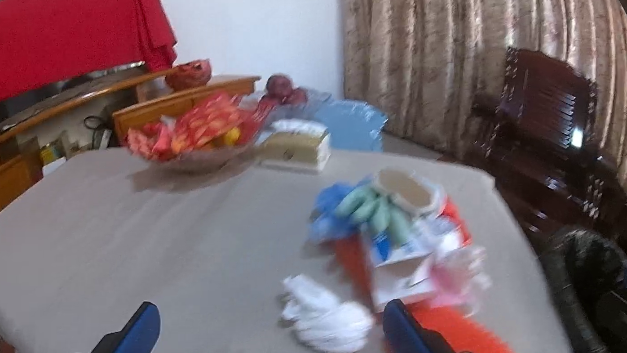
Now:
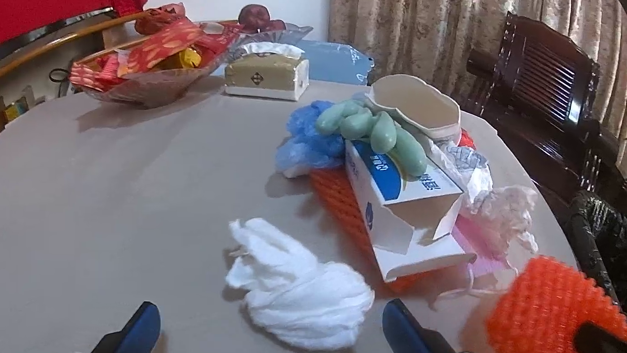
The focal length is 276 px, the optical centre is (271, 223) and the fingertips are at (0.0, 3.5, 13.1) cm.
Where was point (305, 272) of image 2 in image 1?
[332, 307]
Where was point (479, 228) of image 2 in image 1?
[445, 275]
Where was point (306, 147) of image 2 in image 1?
[329, 223]
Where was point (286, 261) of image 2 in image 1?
[320, 302]
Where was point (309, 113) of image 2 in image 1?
[331, 195]
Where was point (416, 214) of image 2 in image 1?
[399, 270]
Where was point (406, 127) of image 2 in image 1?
[398, 210]
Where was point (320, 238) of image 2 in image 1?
[341, 285]
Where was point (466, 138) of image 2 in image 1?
[449, 205]
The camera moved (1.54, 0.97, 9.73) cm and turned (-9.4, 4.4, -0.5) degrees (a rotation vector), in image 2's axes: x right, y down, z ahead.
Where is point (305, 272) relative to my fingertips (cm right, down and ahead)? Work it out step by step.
Same point in image 1: (332, 307)
Lens distortion: too large to triangulate
Depth ≈ 13.2 cm
Right of the camera = (x - centre x) · depth / focal length = (305 - 271) · 13.2 / 276 = 1.6 cm
Down from the camera = (y - centre y) · depth / focal length = (272 - 223) · 13.2 / 276 = 2.3 cm
Offset = (right, down, depth) - fingertips = (1.6, 2.3, 13.2) - (0.0, 3.5, 13.1) = (1.6, -1.2, 0.1) cm
Would the fingertips close on that exact spot? maybe
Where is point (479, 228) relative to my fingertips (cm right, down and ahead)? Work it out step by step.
Same point in image 1: (445, 275)
Lens distortion: too large to triangulate
Depth ≈ 13.6 cm
Right of the camera ≈ 13.0 cm
Down from the camera ≈ 0.3 cm
Offset = (right, down, depth) - fingertips = (13.0, 0.3, 13.6) - (0.0, 3.5, 13.1) = (13.0, -3.2, 0.5) cm
Would the fingertips close on that exact spot? no
